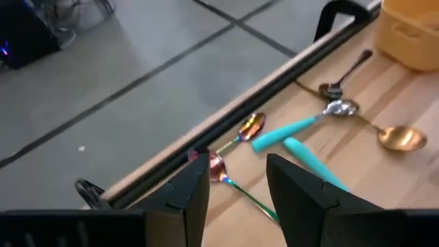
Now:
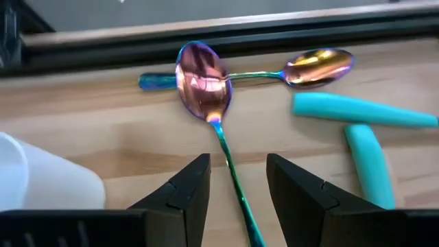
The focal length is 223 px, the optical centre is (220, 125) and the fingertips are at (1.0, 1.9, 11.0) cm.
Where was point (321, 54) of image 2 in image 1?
[250, 119]
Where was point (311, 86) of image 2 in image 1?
[255, 135]
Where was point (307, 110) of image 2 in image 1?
[261, 147]
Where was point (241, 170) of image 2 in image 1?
[251, 192]
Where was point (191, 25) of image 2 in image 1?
[186, 139]
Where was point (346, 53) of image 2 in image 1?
[260, 114]
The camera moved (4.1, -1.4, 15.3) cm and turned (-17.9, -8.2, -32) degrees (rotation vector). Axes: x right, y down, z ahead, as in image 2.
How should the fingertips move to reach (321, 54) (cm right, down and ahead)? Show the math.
Match in image 1: (250, 119)
Lens distortion: small
With the camera's turn undone = (250, 119) rotated by (17.9, 8.2, 32) degrees = (303, 77)
Parallax in y = 77 - 54 = 23 px
Pixels from centre = 77 - 125 = -48 px
Depth = (focal length × move down - pixels from centre × move ahead) / parallax = (223 × (-1.4) - (-48) × 15.3) / 23 = (-312.2 - (-734.4)) / 23 = 422.2 / 23 = 18.4 cm
Right of the camera = (x - centre x) × depth / focal length = (321 - 220) × 18.4 / 223 = 8.3 cm
Down from the camera = (y - centre y) × depth / focal length = (54 - 125) × 18.4 / 223 = -5.9 cm
Offset = (right, down, depth) - fingertips = (8.3, -5.9, 18.4) - (1.0, 1.9, 11.0) = (7.3, -7.8, 7.4) cm
Is that point where the fingertips would close? no
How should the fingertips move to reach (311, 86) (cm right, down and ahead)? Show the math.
Match in image 1: (255, 135)
Lens distortion: small
With the camera's turn undone = (255, 135) rotated by (17.9, 8.2, 32) degrees = (297, 94)
Parallax in x = 297 - 311 = -14 px
Pixels from centre = 297 - 220 = 77 px
Depth = (focal length × move right - pixels from centre × move ahead) / parallax = (223 × 4.1 - 77 × 15.3) / (-14) = (914.3 - 1178.1) / (-14) = -263.8 / (-14) = 18.8 cm
Right of the camera = (x - centre x) × depth / focal length = (311 - 220) × 18.8 / 223 = 7.7 cm
Down from the camera = (y - centre y) × depth / focal length = (86 - 125) × 18.8 / 223 = -3.3 cm
Offset = (right, down, depth) - fingertips = (7.7, -3.3, 18.8) - (1.0, 1.9, 11.0) = (6.7, -5.2, 7.8) cm
Is that point where the fingertips would close? no
